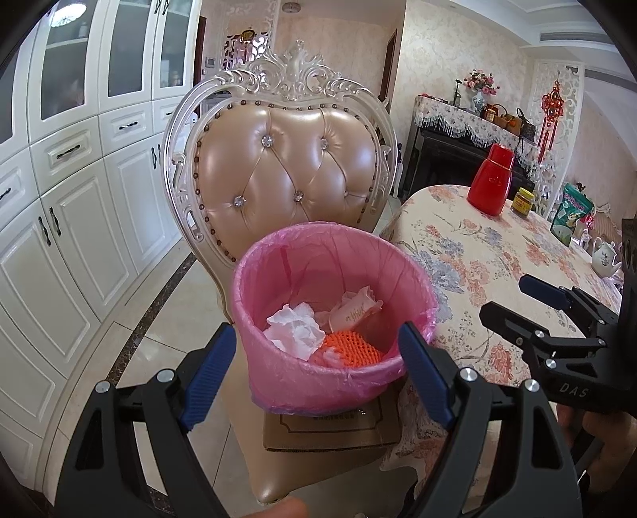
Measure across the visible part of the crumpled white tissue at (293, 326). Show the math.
Physical size ≈ 6.2 cm
Edges: (276, 311), (317, 348)
Size in the image = √((317 - 276)² + (348 - 311)²) = 55 px
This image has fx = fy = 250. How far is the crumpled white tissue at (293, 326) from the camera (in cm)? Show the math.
Distance from the camera = focal length · physical size / size in the image = 250 · 6.2 / 55 = 28.2 cm
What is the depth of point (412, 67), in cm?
189.0
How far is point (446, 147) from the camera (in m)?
1.957
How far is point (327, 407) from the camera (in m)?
0.226
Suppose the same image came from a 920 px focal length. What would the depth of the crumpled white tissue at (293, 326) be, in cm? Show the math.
Distance from the camera = focal length · physical size / size in the image = 920 · 6.2 / 55 = 103.7 cm
